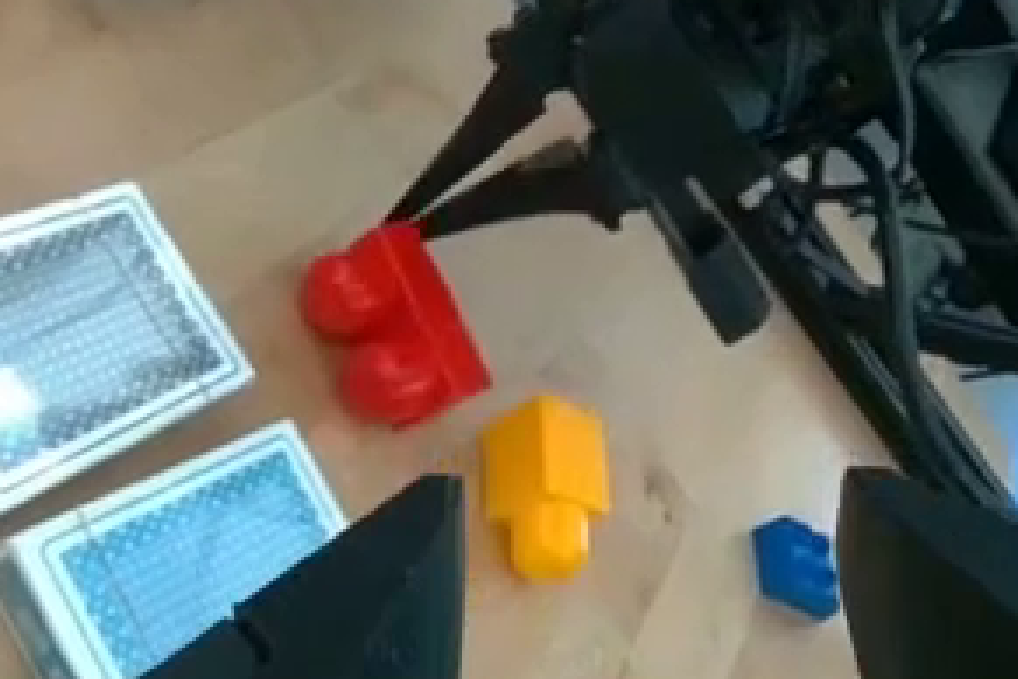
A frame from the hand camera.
is the small yellow plastic brick at [543, 442] thinner than 3 centimetres across -> No
What length does the small red plastic brick at [379, 309] have (cm)? -> 5.9 centimetres
For a 5.8 centimetres opening, is the small red plastic brick at [379, 309] narrow enough? -> Yes
